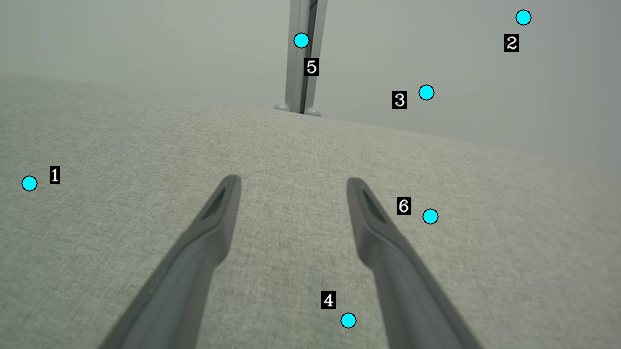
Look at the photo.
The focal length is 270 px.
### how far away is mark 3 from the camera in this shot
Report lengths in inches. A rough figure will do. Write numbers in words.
twenty-one inches

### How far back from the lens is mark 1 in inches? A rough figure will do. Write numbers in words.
six inches

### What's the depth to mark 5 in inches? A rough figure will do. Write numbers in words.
twenty inches

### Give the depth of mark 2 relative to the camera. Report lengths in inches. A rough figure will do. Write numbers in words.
seventeen inches

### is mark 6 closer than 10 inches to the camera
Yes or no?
yes

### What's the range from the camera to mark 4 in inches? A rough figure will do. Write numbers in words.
five inches

